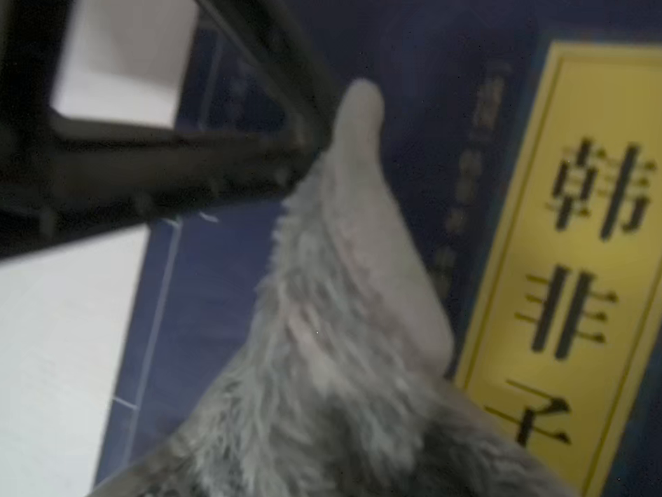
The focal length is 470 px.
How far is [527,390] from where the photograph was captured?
105 millimetres

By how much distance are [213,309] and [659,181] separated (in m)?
0.104

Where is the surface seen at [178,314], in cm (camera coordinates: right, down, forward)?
(-4.4, 1.8, 12.9)

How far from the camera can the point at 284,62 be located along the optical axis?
0.299ft

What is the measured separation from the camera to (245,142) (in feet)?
0.334

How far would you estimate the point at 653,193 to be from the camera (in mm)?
102

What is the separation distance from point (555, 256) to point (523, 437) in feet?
0.122

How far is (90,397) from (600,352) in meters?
0.137

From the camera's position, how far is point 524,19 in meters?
0.111

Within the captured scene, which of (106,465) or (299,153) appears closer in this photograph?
(299,153)

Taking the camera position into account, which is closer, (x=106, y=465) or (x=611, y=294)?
(x=611, y=294)

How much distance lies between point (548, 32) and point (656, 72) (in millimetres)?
22

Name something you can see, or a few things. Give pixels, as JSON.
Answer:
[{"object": "cloth", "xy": [330, 416]}]

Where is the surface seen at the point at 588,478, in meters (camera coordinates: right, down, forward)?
(0.054, 0.046, 0.101)

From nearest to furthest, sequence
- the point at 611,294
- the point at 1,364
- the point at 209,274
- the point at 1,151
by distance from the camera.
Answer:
1. the point at 1,151
2. the point at 611,294
3. the point at 209,274
4. the point at 1,364

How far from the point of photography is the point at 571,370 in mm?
103

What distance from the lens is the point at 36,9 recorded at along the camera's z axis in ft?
0.219

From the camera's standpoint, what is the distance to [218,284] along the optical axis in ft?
0.415
